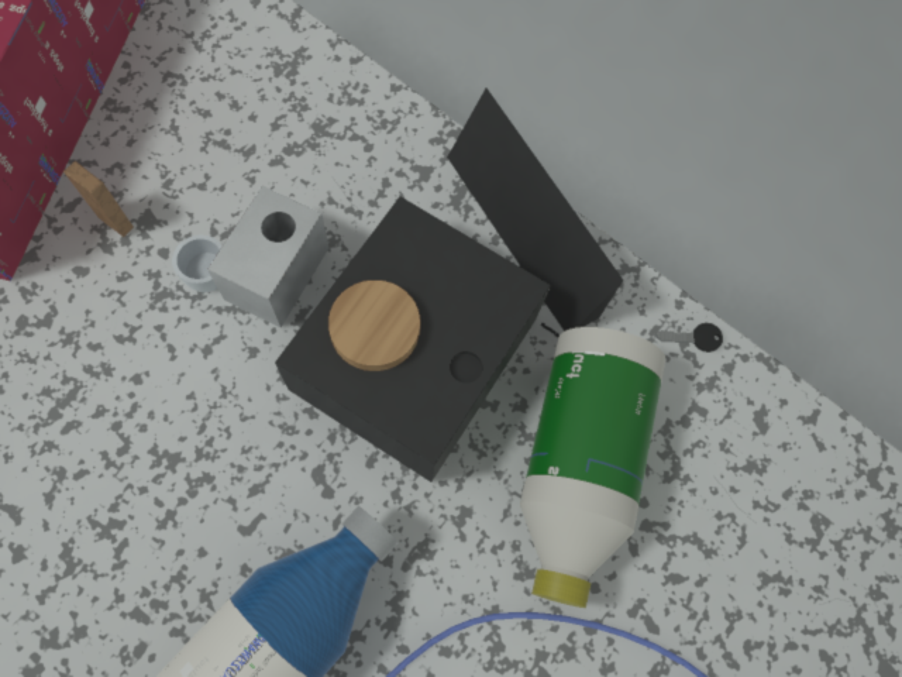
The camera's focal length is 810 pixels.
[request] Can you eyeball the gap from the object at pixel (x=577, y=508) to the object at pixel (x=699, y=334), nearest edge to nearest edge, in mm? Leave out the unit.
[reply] 30
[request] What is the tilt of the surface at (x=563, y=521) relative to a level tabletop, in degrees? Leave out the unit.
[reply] 39
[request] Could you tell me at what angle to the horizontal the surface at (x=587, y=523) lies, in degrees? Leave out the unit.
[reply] 33
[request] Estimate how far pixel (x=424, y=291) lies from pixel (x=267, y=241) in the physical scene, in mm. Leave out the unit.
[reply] 100
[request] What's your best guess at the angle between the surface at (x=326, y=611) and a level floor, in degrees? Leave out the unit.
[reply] 37
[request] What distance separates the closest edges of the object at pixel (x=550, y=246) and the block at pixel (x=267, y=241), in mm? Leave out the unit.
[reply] 103
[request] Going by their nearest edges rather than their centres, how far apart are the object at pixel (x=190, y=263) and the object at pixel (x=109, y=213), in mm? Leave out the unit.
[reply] 41
